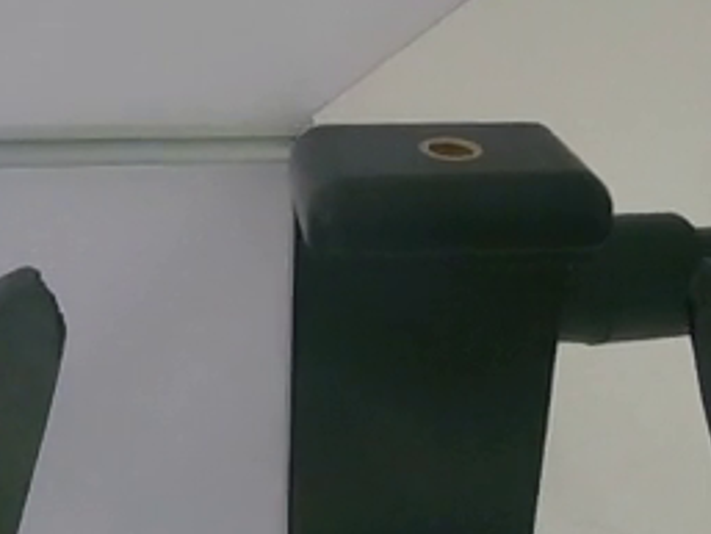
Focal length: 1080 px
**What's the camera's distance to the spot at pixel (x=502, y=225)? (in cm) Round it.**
The camera is 13 centimetres from the spot at pixel (x=502, y=225).

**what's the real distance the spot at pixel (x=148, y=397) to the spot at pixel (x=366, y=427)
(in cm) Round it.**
About 78 centimetres.

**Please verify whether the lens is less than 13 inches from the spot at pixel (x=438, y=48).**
No

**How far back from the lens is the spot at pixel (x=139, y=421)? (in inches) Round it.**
It's about 36 inches away.

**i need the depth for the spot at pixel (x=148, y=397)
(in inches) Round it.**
Around 36 inches.

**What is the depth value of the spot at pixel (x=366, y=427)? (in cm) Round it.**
It's 15 centimetres away.

